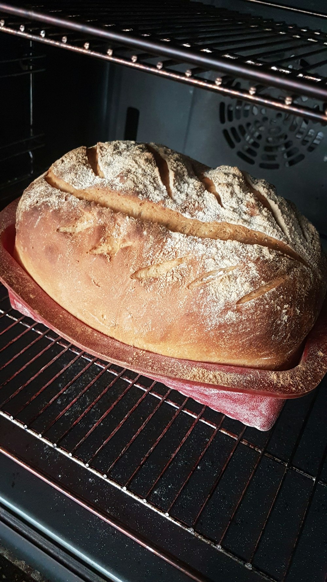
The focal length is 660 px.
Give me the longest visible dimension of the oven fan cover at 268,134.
~0.118 m
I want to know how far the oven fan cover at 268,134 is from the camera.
~0.786 m
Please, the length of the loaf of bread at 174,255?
~0.308 m
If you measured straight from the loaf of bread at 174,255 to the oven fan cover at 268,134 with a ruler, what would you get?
~0.249 m
